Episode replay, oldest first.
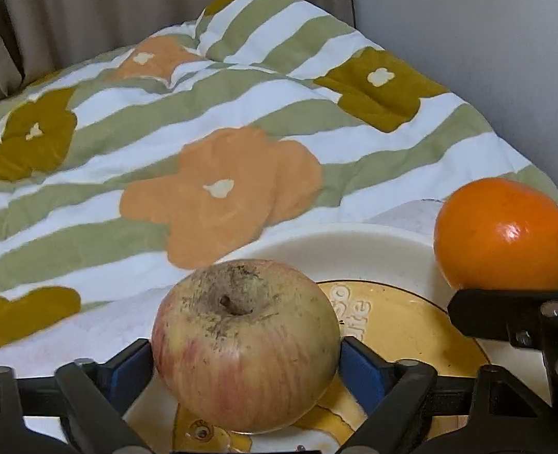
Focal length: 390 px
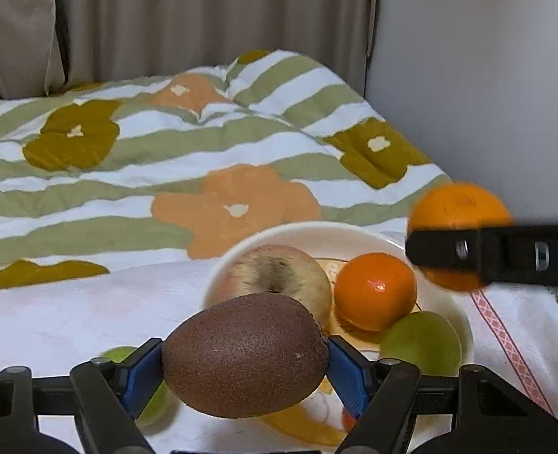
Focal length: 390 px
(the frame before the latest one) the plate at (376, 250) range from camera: 8 inches
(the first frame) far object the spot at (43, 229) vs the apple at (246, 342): the spot at (43, 229)
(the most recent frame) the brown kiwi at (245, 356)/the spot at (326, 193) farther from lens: the spot at (326, 193)
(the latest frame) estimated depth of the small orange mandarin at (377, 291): 10 inches
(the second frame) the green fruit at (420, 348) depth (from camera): 9 inches
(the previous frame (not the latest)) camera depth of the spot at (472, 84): 32 inches
